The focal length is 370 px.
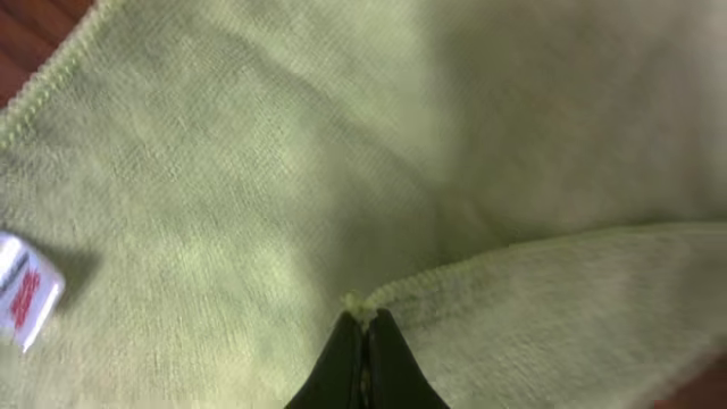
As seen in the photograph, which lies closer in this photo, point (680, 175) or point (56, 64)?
point (56, 64)

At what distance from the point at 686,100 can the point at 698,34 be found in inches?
1.07

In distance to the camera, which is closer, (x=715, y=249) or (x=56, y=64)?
(x=56, y=64)

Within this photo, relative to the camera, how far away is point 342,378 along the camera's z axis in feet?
0.200

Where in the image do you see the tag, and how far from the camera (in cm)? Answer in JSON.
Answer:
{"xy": [23, 289], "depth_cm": 11.0}

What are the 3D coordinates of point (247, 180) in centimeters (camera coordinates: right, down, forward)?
(-3.7, -0.8, 12.2)

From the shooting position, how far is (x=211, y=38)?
0.383ft

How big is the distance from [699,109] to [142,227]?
221mm

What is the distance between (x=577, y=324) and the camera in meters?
0.142

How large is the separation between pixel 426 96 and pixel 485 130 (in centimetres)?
2.6

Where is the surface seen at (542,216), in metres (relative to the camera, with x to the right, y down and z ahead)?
(0.071, 0.005, 0.144)

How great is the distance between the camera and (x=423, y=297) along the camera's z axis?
0.437ft

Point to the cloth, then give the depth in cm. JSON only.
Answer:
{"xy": [227, 170], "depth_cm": 12.1}

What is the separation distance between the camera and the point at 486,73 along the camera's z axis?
135 millimetres

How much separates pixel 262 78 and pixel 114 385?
11.1 cm

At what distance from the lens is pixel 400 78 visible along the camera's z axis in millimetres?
129

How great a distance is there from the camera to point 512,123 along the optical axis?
0.139m

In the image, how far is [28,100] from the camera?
108mm
